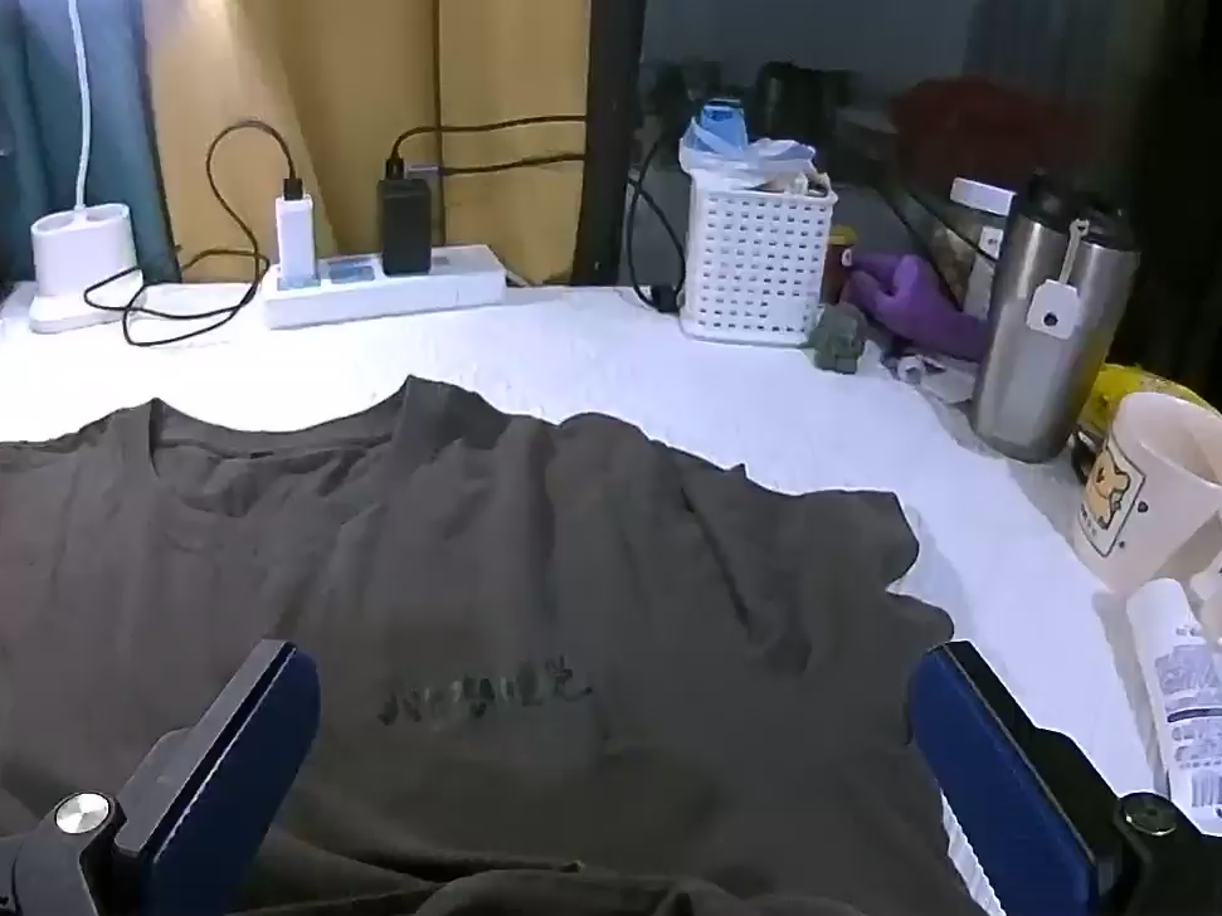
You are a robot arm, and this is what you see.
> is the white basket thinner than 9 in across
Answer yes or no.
Yes.
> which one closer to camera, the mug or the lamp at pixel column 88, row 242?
I'd say the mug.
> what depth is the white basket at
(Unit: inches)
Roughly 20.3 in from the viewpoint.
